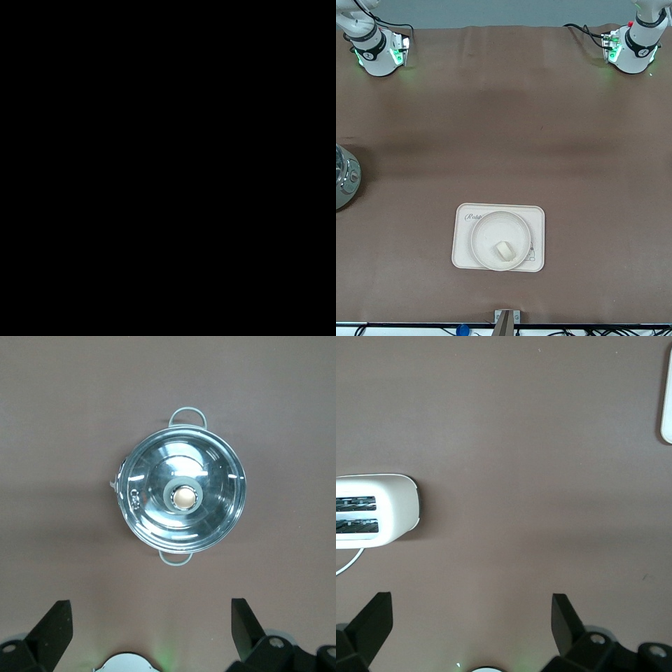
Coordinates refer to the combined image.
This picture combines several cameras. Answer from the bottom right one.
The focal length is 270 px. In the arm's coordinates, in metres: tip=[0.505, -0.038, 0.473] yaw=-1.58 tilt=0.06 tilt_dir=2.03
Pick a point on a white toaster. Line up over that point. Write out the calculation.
White toaster: at (349, 512)
Where the gripper would land: (495, 509)
Offset right in the image ≈ -0.274 m
Offset up in the image ≈ 0.016 m
Image right, in the arm's axes = (cos(yaw), sin(yaw)) = (cos(-1.58), sin(-1.58)) = (-0.009, -1.000)
Image up, in the arm's axes = (-sin(yaw), cos(yaw)) = (1.000, -0.009)
Move = offset right × image right + offset up × image up = -0.274 × (-0.009, -1.000) + 0.016 × (1.000, -0.009) = (0.018, 0.274) m
Target = tip + move = (0.505, -0.038) + (0.018, 0.274) = (0.523, 0.236) m
Length of the move = √(0.018² + 0.274²) = 0.275 m
Lined up to begin with (within 0.02 m)? 0.275 ≥ 0.02, so no
